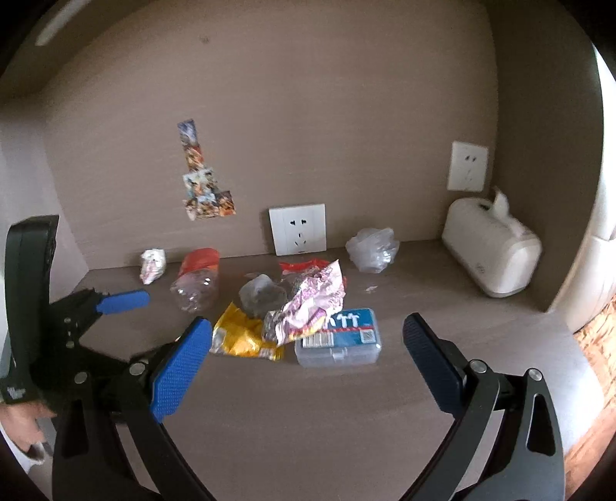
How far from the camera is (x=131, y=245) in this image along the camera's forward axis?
381mm

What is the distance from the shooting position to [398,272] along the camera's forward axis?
336 mm

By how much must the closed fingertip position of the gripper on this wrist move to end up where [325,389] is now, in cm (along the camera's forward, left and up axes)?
(7.2, -1.6, -9.6)

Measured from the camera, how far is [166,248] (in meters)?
0.39

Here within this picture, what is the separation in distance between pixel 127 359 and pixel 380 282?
37.3cm

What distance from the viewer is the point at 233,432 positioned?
0.17 meters

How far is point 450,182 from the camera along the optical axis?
333 millimetres

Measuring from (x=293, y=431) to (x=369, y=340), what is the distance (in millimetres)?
113

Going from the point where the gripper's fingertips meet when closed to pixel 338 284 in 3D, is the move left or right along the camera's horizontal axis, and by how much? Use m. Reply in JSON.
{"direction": "right", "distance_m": 0.031}

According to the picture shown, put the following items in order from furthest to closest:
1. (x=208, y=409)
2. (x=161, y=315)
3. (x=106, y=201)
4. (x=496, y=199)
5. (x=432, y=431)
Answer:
(x=106, y=201) > (x=161, y=315) > (x=496, y=199) > (x=208, y=409) > (x=432, y=431)

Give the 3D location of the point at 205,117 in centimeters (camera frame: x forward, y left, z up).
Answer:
(27.2, 14.4, 19.1)

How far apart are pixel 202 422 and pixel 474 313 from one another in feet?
1.13

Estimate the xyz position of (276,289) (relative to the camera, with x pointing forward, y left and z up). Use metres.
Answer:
(0.268, 0.036, -0.042)

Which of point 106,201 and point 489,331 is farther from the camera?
point 106,201

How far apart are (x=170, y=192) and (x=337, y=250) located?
297 mm

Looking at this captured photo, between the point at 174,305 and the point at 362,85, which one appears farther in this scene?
the point at 174,305

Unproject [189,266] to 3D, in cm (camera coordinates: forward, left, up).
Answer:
(31.6, 17.2, -2.1)

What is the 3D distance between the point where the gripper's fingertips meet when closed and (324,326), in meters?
0.11

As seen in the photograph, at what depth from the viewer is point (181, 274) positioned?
31.2cm

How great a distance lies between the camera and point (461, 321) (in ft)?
0.80

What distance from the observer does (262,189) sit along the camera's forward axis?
1.115 ft

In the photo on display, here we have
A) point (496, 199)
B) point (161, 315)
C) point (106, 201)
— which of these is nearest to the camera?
point (496, 199)

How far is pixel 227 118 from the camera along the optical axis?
0.909 ft

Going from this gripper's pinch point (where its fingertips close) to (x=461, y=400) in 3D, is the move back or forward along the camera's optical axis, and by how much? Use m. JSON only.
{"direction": "back", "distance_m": 0.075}

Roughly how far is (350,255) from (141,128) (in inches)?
15.25

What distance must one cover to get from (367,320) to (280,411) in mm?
127

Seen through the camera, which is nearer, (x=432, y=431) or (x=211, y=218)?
(x=432, y=431)
